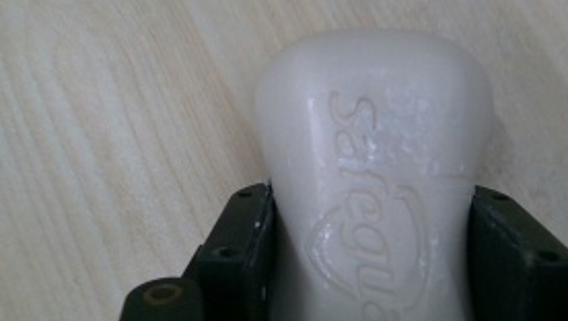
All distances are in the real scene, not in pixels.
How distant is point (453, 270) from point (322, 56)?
0.137 feet

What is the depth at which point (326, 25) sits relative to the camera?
12.3cm

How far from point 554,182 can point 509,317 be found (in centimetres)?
6.2

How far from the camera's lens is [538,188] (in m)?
0.111

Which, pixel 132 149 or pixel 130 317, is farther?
pixel 132 149

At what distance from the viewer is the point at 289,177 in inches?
3.00

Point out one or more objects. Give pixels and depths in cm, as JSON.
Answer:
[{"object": "soap bar", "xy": [375, 235], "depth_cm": 6.6}]

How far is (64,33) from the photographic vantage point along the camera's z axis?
128mm

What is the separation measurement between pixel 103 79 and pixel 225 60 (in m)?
0.033

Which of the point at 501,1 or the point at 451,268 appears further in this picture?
the point at 501,1

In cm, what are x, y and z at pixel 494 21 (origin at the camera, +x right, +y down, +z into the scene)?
(5.7, -3.8, 11.9)

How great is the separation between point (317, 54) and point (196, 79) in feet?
0.180

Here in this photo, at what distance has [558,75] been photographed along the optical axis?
4.52 inches

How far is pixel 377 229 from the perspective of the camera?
2.62 inches

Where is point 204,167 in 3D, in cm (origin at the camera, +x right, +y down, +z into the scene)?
(-2.1, 0.2, 12.0)

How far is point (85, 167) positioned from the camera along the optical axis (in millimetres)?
122

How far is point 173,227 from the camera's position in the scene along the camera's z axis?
0.388 feet

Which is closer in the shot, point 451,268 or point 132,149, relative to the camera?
point 451,268
